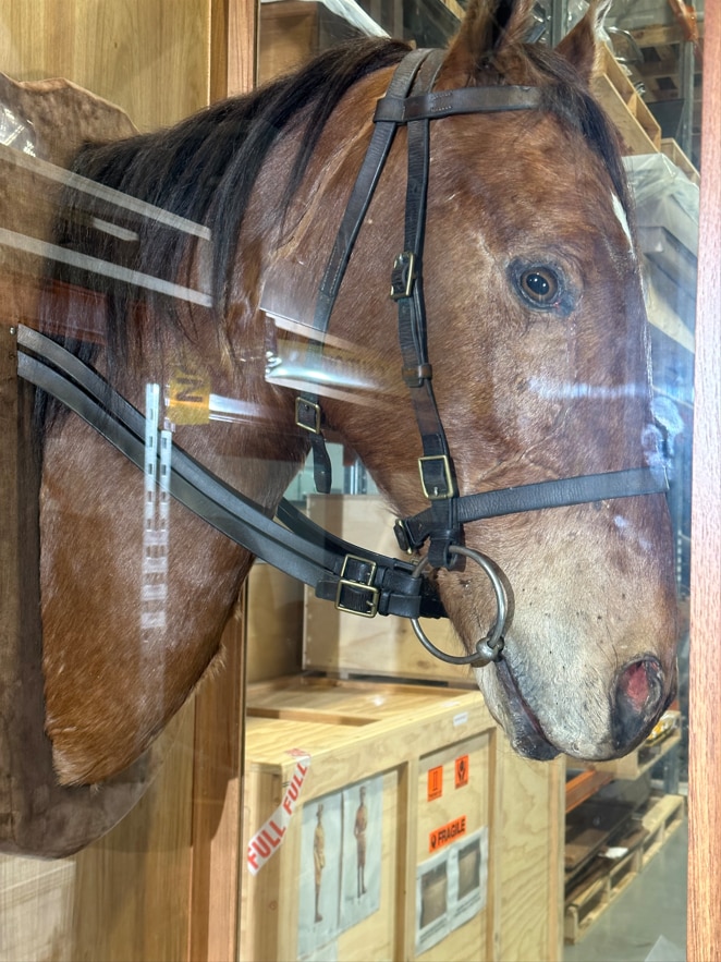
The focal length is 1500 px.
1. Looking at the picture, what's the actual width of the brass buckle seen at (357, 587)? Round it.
It measures about 0.03 metres.
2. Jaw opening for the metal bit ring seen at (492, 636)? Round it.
Approximately 0.09 metres.
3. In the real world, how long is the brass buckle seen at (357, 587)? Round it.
I make the brass buckle seen at (357, 587) about 0.05 metres.
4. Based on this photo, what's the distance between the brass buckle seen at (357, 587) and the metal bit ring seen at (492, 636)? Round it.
They're about 0.13 metres apart.
